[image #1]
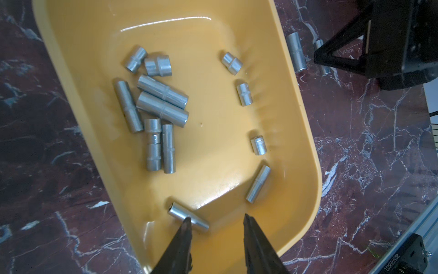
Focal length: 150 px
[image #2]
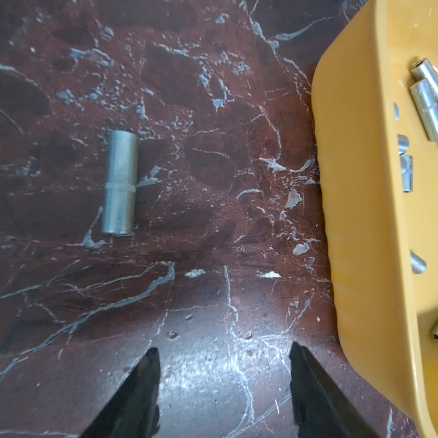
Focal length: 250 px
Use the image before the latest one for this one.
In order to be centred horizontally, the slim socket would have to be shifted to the right.
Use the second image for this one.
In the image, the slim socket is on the right.
